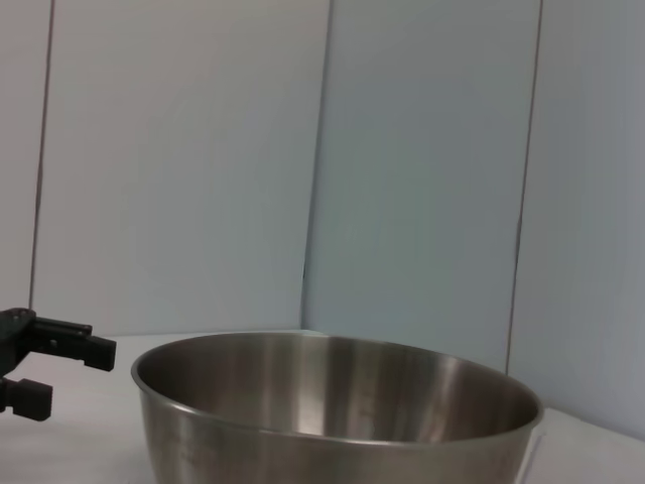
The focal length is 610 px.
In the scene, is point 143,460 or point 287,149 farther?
point 287,149

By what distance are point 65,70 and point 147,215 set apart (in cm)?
20.4

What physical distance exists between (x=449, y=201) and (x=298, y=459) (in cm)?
57.6

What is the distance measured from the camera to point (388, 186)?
861mm

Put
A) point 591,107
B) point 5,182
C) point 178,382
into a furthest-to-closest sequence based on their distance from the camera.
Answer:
point 5,182, point 591,107, point 178,382

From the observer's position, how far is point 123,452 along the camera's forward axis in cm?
43.2

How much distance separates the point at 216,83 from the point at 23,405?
0.582 m

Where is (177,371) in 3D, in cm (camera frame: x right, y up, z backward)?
(-9.1, -7.7, -36.9)

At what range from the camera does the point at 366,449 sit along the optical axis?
0.241 m

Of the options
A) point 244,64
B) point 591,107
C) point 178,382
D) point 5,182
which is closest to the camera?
point 178,382

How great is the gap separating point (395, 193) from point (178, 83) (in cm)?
32.9

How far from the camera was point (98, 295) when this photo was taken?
80.5cm

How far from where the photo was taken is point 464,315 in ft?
2.488

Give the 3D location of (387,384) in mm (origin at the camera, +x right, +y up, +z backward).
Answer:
(41, -99, -430)

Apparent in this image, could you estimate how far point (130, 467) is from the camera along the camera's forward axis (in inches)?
16.12

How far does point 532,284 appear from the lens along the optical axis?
2.244ft

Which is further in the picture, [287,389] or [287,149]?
[287,149]

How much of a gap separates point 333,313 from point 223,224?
219mm

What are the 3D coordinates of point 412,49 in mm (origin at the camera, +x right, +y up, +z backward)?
(113, 262, -829)

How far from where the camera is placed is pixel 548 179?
2.195 feet

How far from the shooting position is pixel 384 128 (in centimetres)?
86.7

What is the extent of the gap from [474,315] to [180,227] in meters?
0.415

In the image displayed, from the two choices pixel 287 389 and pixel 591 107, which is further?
pixel 591 107
